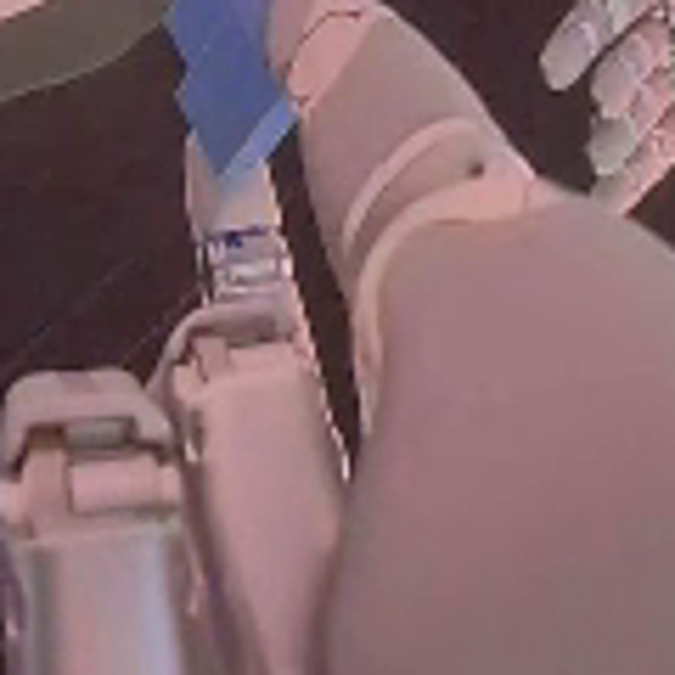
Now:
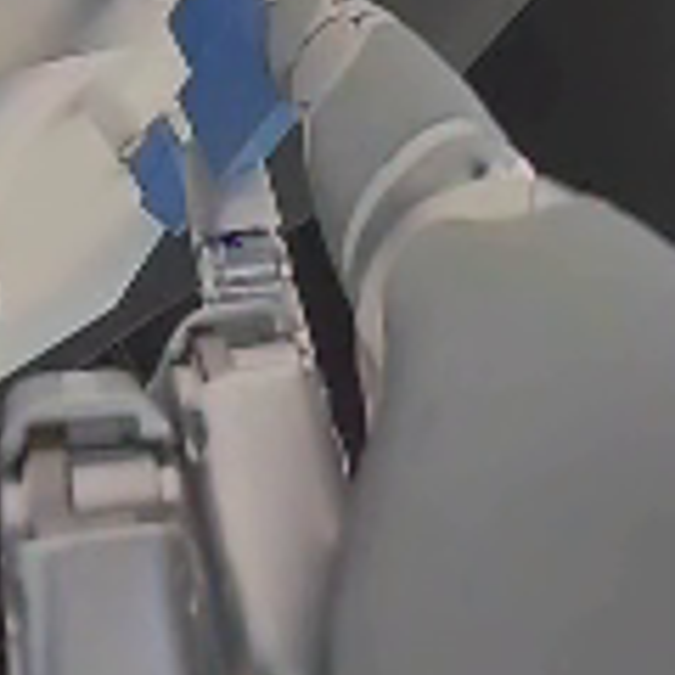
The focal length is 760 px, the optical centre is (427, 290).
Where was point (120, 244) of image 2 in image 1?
out of view
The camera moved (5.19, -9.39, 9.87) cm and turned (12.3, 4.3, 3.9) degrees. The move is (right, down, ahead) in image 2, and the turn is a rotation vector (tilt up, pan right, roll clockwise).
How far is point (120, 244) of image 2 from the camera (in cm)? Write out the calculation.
Match in image 1: out of view, so can't triangulate
Estimated depth ~ 28.2 cm
